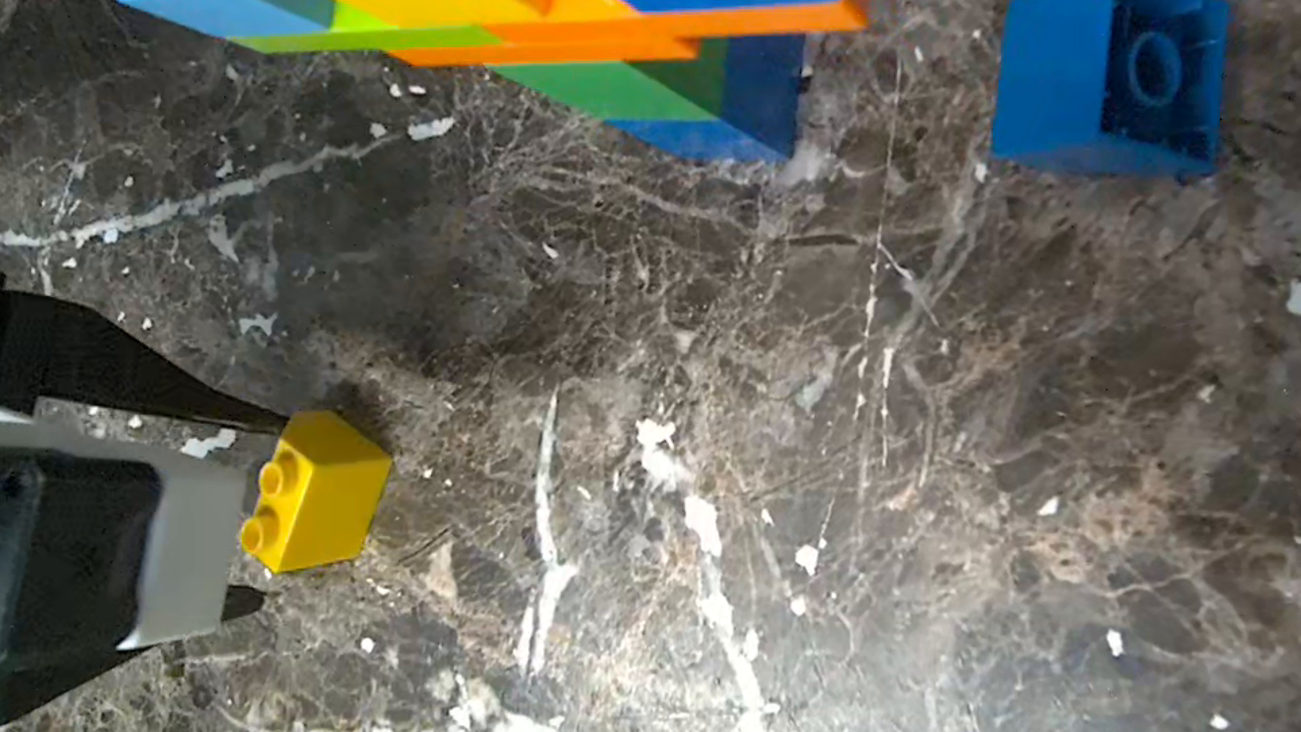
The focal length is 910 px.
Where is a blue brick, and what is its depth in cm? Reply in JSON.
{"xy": [1109, 74], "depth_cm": 17.5}
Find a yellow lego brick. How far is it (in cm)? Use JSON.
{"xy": [326, 474], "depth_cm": 26.0}
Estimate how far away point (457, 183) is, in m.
0.274
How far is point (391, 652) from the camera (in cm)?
27.0
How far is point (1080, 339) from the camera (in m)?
0.193
